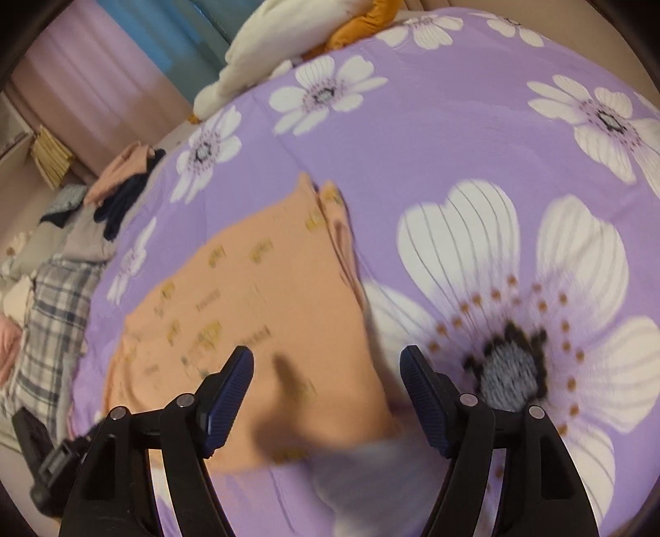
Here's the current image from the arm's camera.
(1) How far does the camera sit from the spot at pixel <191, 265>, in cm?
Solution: Measured from the camera, the spot at pixel <191, 265> is 26.9 centimeters away.
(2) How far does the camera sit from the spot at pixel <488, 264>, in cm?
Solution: Measured from the camera, the spot at pixel <488, 264> is 12.5 centimeters away.
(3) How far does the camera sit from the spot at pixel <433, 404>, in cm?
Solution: Measured from the camera, the spot at pixel <433, 404> is 7.3 centimeters away.
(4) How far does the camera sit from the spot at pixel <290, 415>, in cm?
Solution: Measured from the camera, the spot at pixel <290, 415> is 12.8 centimeters away.
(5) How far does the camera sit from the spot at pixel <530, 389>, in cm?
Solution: Measured from the camera, the spot at pixel <530, 389> is 8.4 centimeters away.
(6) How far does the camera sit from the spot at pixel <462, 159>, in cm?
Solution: Measured from the camera, the spot at pixel <462, 159> is 17.0 centimeters away.
